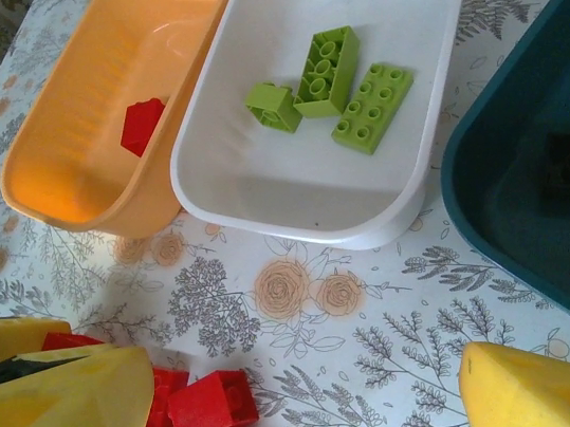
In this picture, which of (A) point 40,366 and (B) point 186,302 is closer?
(A) point 40,366

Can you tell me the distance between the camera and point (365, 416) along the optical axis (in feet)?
0.76

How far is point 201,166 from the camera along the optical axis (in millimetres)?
285

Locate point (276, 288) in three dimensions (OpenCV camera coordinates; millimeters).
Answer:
(-5, 51, 282)

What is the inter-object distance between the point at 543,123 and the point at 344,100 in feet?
0.42

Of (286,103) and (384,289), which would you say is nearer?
(384,289)

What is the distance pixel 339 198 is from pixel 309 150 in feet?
0.15

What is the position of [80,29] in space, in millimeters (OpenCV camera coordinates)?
(-187, -169, 380)

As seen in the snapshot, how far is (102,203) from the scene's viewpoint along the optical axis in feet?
1.25

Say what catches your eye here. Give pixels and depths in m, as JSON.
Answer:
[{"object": "orange tray", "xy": [55, 167], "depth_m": 0.383}, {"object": "teal tray", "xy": [510, 199], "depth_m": 0.231}, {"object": "white tray", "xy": [277, 188], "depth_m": 0.304}]

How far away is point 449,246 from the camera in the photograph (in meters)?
0.24

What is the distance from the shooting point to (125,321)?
327 millimetres

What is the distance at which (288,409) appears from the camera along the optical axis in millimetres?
251

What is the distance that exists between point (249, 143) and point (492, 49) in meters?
0.18

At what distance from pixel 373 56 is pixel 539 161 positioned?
142mm

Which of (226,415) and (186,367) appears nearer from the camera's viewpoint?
(226,415)

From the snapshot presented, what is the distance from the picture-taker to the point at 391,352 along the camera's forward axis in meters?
0.24

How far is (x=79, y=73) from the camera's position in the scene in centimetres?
38.7
